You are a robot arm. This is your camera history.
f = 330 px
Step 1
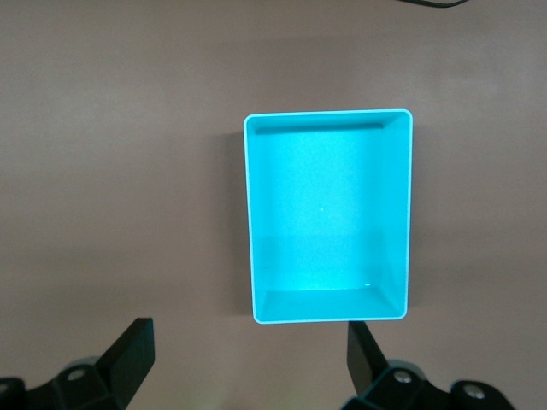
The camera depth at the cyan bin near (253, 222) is 19.9 inches.
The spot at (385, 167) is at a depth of 21.6 inches.
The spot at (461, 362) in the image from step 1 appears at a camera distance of 24.3 inches.
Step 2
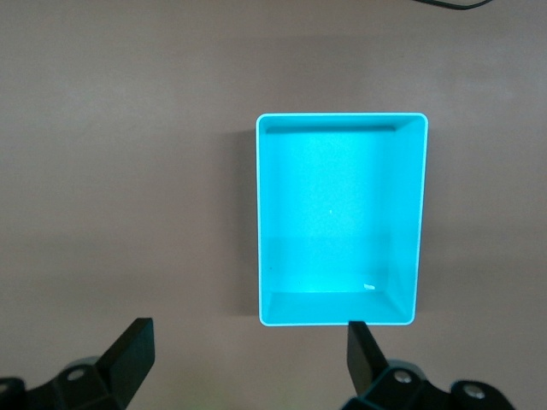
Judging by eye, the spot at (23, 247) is 23.2 inches from the camera.
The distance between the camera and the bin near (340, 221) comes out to 22.6 inches.
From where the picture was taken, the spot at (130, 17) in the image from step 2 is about 20.8 inches away.
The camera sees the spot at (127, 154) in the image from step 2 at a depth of 22.2 inches.
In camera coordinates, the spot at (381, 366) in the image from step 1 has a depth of 4.5 inches.
